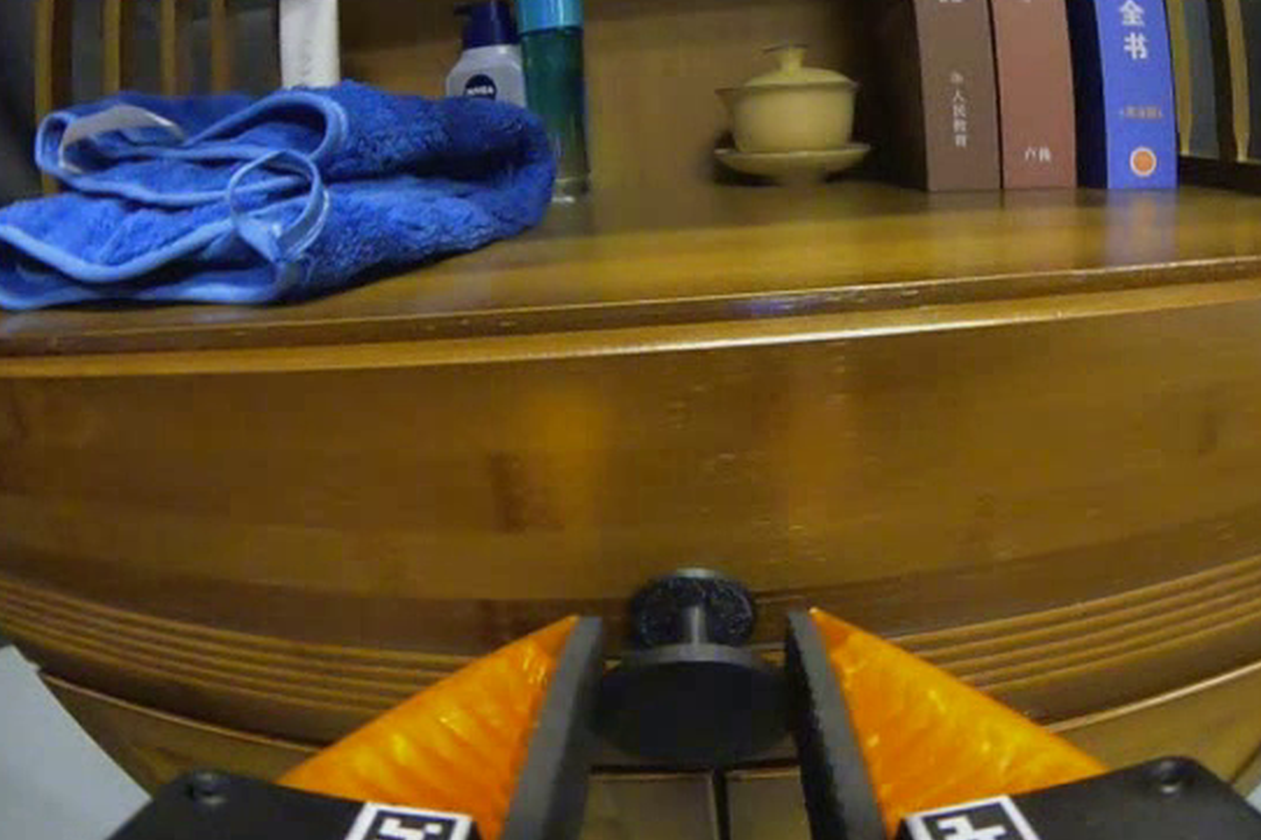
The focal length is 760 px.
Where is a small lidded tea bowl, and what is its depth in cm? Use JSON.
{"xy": [789, 112], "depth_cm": 38.8}
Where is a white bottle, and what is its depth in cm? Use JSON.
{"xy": [487, 61], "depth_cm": 41.3}
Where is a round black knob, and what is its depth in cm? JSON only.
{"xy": [689, 687], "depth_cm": 11.5}
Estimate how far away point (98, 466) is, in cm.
13.9
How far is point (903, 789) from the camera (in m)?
0.078
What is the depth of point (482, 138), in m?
0.276
